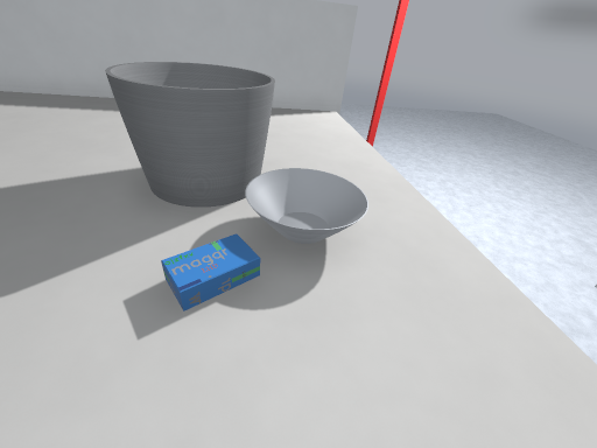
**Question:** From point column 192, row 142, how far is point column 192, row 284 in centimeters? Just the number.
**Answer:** 15.0

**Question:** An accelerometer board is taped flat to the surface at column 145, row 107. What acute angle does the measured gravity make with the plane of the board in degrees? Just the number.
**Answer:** 6

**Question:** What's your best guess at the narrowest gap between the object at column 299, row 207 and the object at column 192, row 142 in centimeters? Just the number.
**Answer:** 2.5

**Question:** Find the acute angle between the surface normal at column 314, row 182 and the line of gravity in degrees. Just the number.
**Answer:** 52

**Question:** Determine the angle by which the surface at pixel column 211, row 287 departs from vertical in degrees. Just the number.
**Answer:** 0

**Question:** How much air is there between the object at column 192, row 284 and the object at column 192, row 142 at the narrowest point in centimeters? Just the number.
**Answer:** 8.6

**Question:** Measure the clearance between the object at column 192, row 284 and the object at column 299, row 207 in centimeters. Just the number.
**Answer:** 2.7

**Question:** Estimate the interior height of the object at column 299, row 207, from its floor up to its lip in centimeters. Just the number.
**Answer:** 4.2

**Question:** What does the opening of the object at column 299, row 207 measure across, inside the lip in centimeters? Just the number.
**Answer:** 12.7

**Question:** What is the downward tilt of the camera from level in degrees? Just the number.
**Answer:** 35

